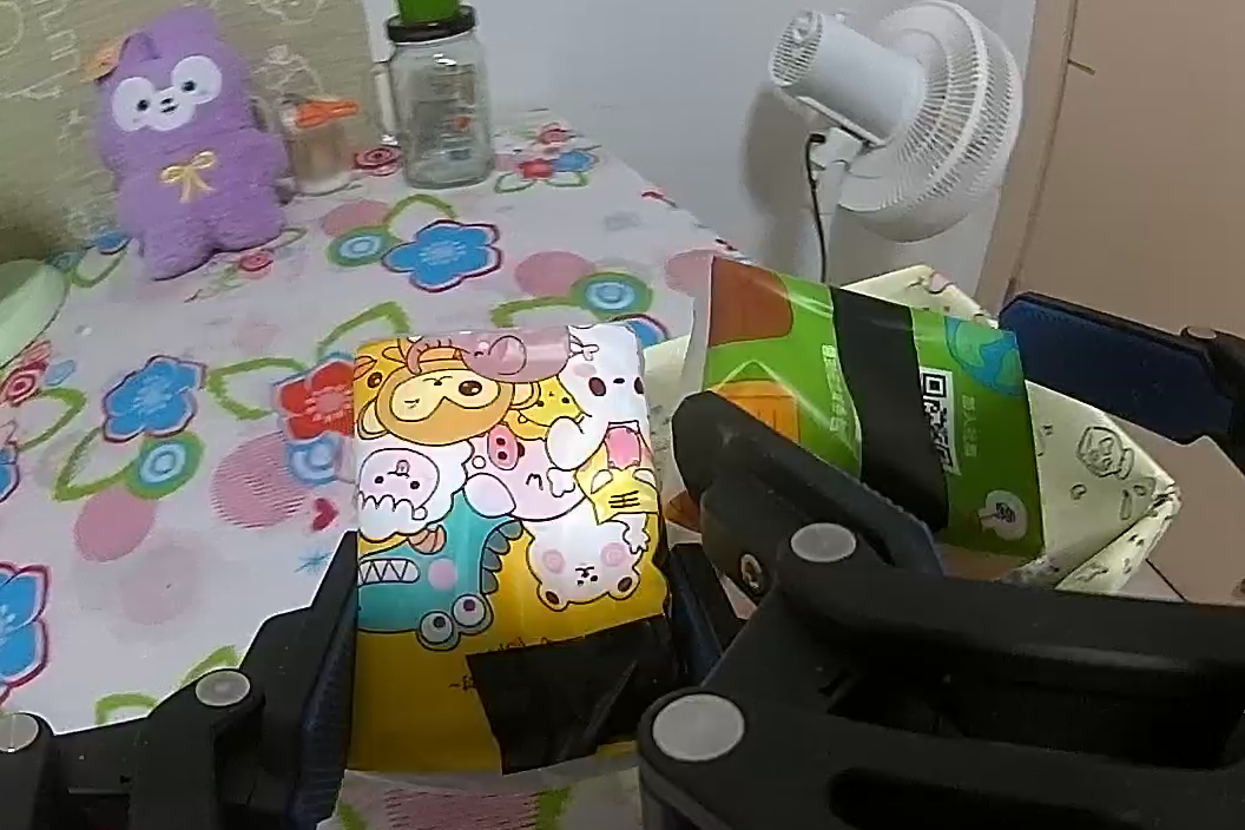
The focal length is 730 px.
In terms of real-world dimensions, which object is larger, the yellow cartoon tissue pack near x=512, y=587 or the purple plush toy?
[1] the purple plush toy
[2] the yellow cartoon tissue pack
[1] the purple plush toy
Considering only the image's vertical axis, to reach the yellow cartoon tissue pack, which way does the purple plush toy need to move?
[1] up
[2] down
[2] down
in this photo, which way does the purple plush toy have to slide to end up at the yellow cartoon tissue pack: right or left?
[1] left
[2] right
[2] right
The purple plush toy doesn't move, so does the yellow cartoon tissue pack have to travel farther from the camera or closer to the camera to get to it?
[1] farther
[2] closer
[1] farther
